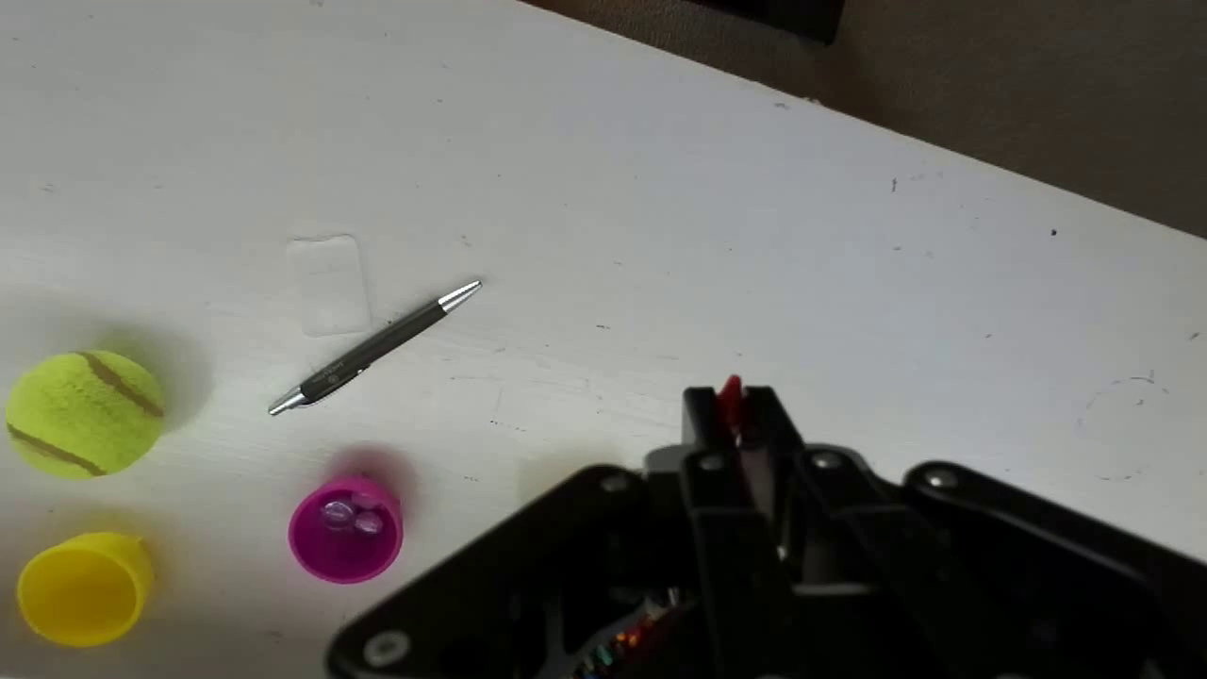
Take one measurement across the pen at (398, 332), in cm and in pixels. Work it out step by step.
Physical span ≈ 13.7 cm
Edges: (274, 415), (479, 279)
Span in pixels = √((479 − 274)² + (415 − 279)²) = 246 px
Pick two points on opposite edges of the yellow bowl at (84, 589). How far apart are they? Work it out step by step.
Physical span ≈ 6.2 cm
Edges: (72, 538), (102, 644)
Span in pixels = √((102 − 72)² + (644 − 538)²) = 110 px
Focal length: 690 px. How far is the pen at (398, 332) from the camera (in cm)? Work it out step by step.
Depth = focal length × physical span ÷ span in pixels = 690 × 13.7 ÷ 246 = 38.4 cm
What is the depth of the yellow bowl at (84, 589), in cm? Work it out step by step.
Depth = focal length × physical span ÷ span in pixels = 690 × 6.2 ÷ 110 = 38.9 cm
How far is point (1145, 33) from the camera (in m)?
1.283
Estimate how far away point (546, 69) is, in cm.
36.9
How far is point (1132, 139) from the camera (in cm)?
132.6
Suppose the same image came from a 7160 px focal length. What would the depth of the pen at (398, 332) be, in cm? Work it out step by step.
Depth = focal length × physical span ÷ span in pixels = 7160 × 13.7 ÷ 246 = 398.7 cm
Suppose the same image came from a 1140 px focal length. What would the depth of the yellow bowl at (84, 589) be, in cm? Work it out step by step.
Depth = focal length × physical span ÷ span in pixels = 1140 × 6.2 ÷ 110 = 64.3 cm
